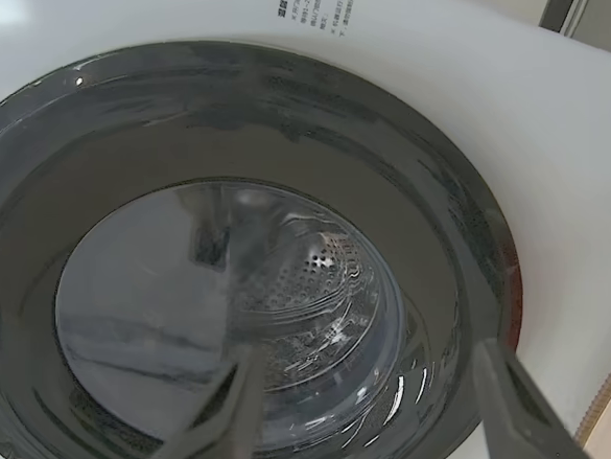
Of the spot at pixel (212, 68) and the spot at pixel (2, 417), the camera is closer to the spot at pixel (212, 68).
The spot at pixel (396, 304) and the spot at pixel (1, 89) differ in depth, and the closer of them is the spot at pixel (1, 89).
The spot at pixel (266, 91) sits 327 millimeters from the camera.
Measured point to point, the spot at pixel (396, 304) and the spot at pixel (2, 417) are 348 millimeters apart.
